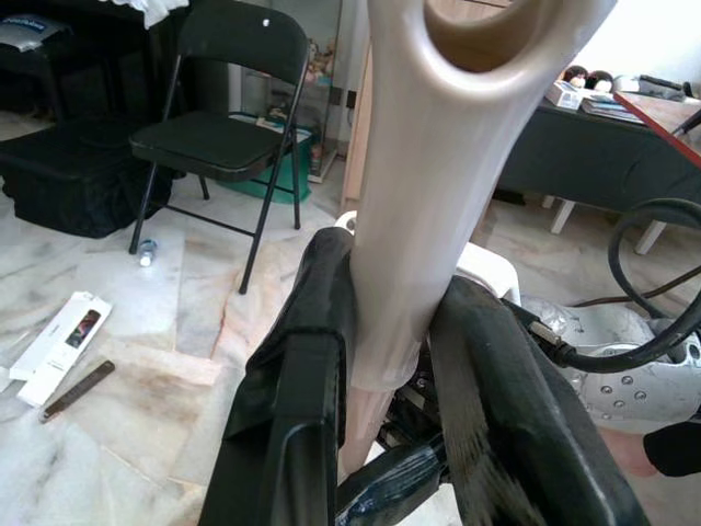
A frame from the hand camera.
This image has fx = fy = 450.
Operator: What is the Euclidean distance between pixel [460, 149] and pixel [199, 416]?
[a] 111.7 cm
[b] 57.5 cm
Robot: a
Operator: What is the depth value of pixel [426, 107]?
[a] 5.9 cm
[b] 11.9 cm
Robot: a
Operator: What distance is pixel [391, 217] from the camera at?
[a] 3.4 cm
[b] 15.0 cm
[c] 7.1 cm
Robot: c
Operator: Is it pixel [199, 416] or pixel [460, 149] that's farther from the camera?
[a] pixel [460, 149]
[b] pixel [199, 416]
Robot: b
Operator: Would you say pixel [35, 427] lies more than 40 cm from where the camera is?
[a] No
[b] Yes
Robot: b
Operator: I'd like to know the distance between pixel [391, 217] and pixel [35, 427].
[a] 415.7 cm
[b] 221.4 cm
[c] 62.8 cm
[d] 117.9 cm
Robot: d
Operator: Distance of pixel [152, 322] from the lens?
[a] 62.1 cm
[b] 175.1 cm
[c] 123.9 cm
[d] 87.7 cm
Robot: c
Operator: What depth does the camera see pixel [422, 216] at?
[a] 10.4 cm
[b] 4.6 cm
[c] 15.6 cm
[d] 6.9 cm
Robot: d
